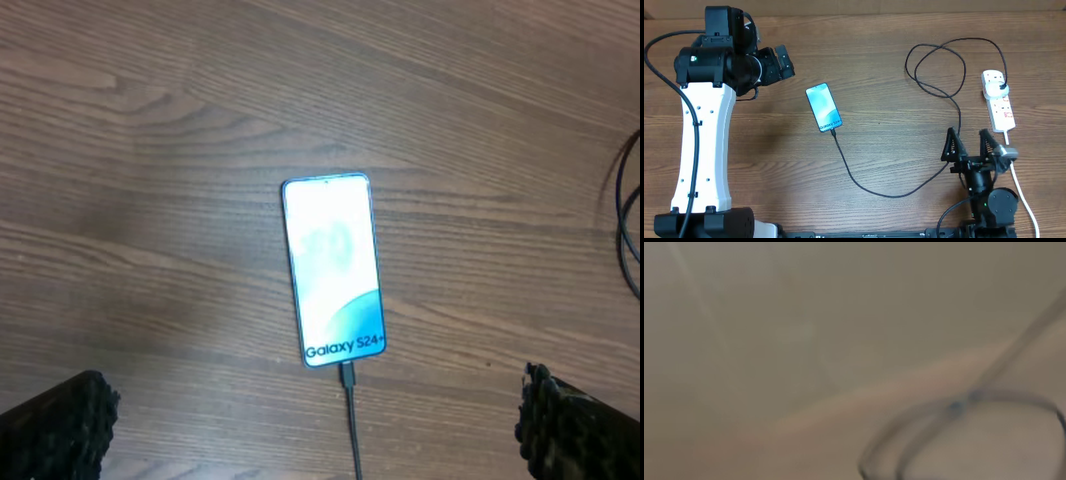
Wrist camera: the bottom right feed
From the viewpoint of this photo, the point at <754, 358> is 67 centimetres away.
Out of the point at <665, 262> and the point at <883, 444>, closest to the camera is the point at <883, 444>.
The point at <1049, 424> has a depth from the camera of 40 centimetres.
